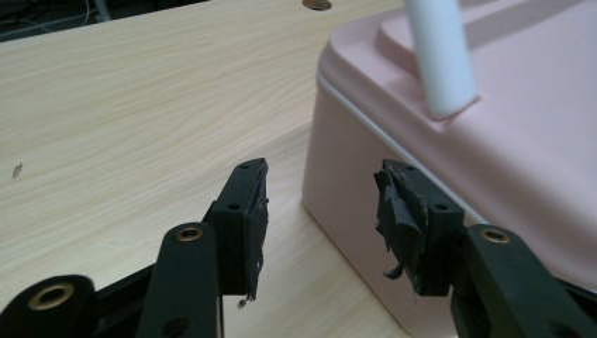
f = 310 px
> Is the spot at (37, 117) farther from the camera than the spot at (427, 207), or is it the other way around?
The spot at (37, 117).
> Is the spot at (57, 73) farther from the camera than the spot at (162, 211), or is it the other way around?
The spot at (57, 73).
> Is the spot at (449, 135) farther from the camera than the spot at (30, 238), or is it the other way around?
The spot at (30, 238).
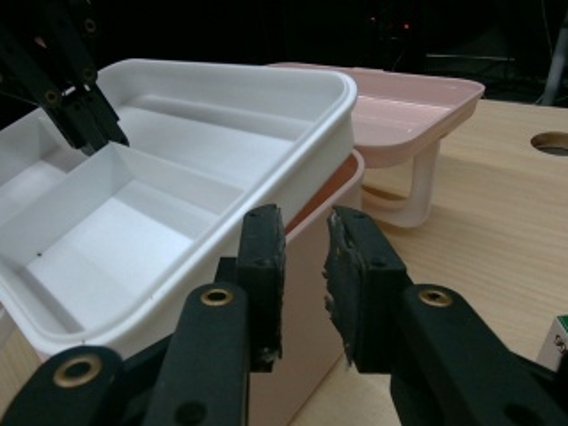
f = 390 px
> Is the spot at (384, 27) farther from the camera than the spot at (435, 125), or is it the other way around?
The spot at (384, 27).
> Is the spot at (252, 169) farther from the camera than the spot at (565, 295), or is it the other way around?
The spot at (565, 295).
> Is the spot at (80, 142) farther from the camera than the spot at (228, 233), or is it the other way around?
The spot at (80, 142).
